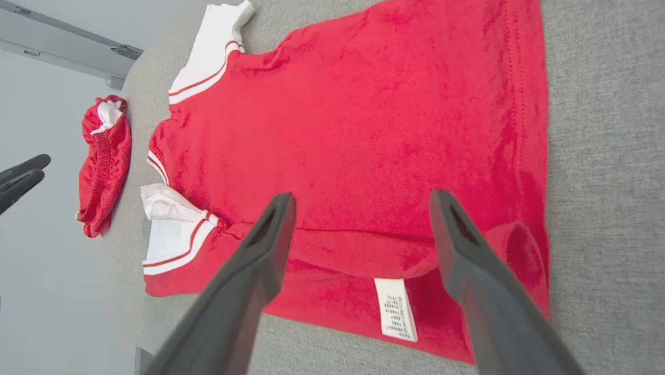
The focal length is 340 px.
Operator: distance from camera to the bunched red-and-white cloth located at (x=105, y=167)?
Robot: From the lens, the bunched red-and-white cloth located at (x=105, y=167) is about 56.1 cm away.
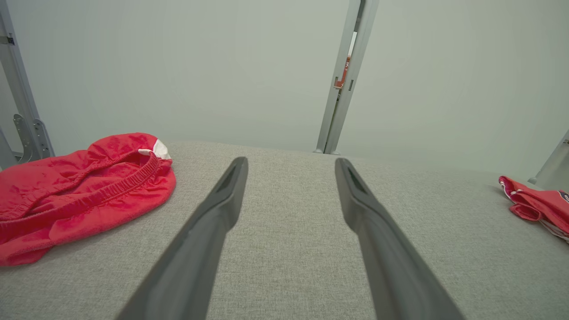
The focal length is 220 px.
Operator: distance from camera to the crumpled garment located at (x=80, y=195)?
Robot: From the lens, the crumpled garment located at (x=80, y=195) is about 24.1 cm away.
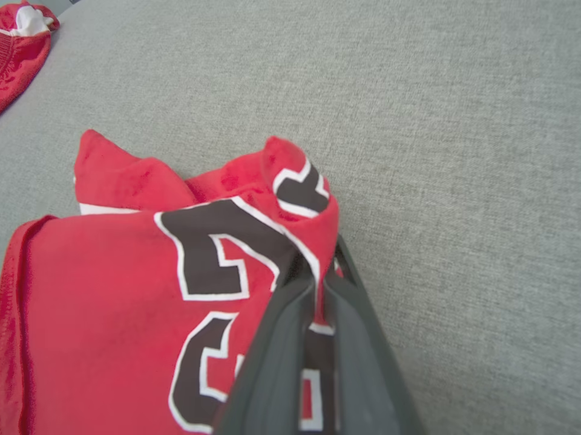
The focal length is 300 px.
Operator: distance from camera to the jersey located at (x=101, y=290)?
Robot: From the lens, the jersey located at (x=101, y=290) is about 15.0 cm away.
